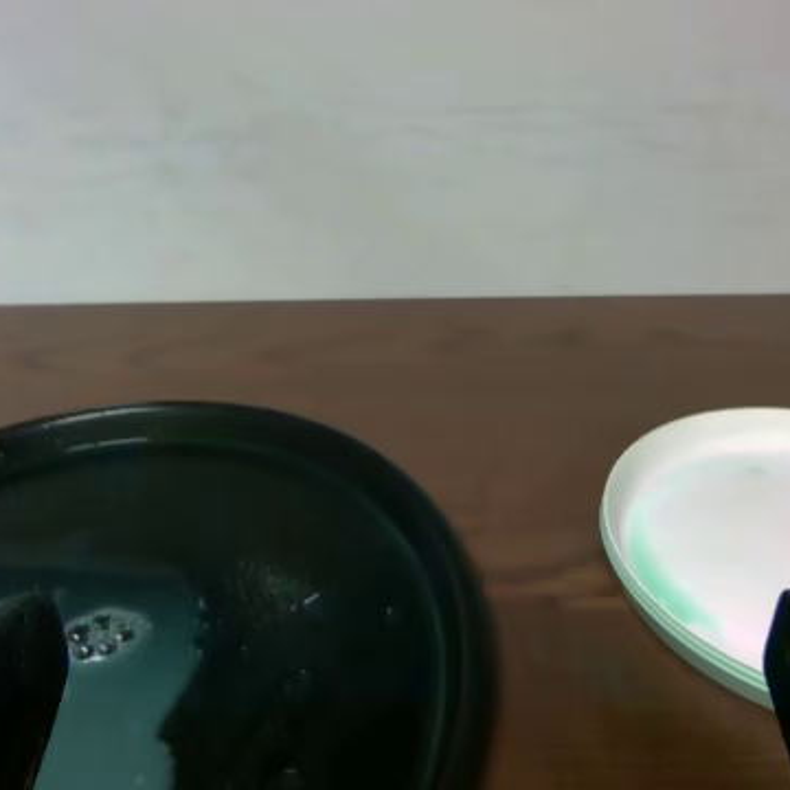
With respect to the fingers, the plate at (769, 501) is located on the right.
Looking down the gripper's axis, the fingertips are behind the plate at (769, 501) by 0.228 meters.
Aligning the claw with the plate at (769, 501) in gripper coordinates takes 0.180 meters right and 0.125 meters down.
